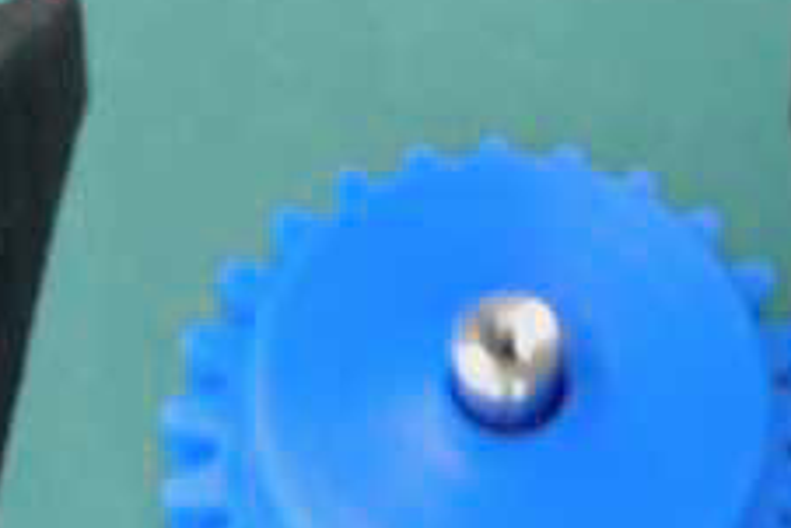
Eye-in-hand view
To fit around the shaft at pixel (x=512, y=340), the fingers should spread 1.3 cm.
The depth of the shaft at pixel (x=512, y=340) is 25.1 cm.
